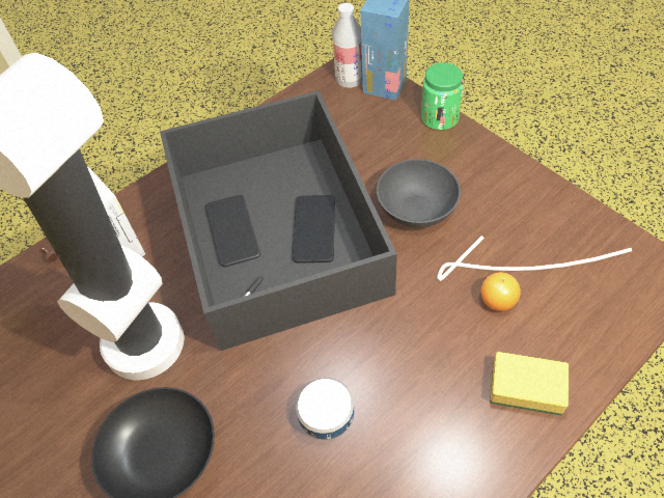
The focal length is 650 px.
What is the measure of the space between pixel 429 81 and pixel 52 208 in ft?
2.504

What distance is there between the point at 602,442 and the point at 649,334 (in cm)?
87.4

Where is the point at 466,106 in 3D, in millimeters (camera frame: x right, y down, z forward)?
(536, -569, 2557)

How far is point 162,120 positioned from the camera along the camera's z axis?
2610 mm

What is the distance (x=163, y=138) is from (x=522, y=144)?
162.8cm

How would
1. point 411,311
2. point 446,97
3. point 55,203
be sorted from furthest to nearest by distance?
point 446,97 > point 411,311 > point 55,203

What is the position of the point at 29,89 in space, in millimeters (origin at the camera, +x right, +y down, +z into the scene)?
(-277, -146, 607)

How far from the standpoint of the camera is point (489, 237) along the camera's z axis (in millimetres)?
1141

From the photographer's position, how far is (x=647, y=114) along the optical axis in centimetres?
247.0

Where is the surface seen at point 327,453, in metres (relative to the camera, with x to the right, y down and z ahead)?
(-0.007, 0.296, 0.937)

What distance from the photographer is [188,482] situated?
2.969 feet

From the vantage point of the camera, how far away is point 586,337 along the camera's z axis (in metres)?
1.015

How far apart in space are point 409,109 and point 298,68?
1.512 m

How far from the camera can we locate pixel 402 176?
47.26 inches

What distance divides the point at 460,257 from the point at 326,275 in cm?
27.1

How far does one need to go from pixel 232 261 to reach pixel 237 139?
252 millimetres

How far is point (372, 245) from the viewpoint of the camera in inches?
43.49

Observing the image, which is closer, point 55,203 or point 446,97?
point 55,203

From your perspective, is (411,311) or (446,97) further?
(446,97)

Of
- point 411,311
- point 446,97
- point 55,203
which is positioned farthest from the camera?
point 446,97

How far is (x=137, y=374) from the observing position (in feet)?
3.293

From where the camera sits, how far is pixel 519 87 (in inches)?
102.45
